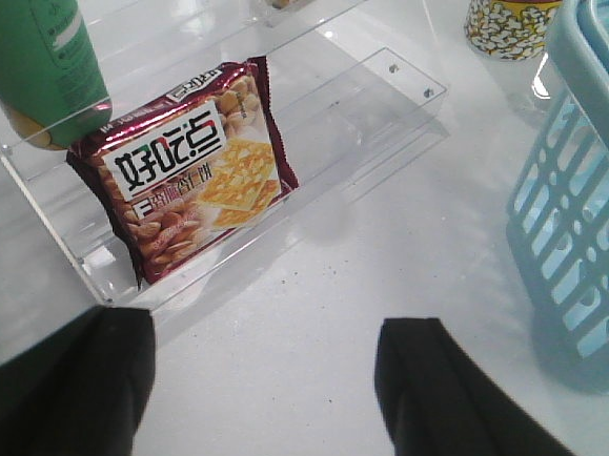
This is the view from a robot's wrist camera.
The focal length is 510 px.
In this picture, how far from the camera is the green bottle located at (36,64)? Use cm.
28 centimetres

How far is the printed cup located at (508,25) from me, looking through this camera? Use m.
0.50 metres

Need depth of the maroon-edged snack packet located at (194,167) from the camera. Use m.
0.34 metres

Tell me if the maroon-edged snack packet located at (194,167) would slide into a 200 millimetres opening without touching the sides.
yes

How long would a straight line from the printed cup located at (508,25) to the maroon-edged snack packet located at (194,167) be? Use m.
0.36 metres

